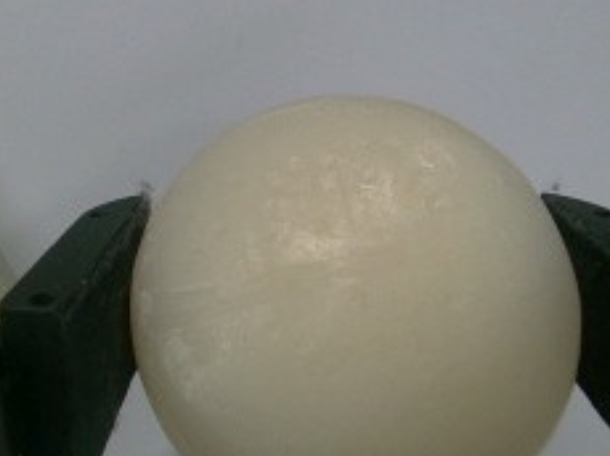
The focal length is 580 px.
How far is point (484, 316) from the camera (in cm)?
7.1
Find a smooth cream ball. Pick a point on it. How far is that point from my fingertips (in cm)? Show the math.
Where the fingertips would meet: pixel (330, 237), depth: about 11.4 cm
Smooth cream ball: pixel (356, 322), depth: about 7.0 cm
Ahead = object depth - fingertip depth = 7.0 - 11.4 = -4.4 cm
Right of the fingertips: about 0.0 cm
Down from the fingertips: about 0.7 cm
Distance = sqrt(ahead^2 + right^2 + down^2) = sqrt((-4.4)^2 + 0.0^2 + 0.7^2) = 4.5 cm
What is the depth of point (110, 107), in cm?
23.5
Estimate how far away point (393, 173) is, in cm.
7.7
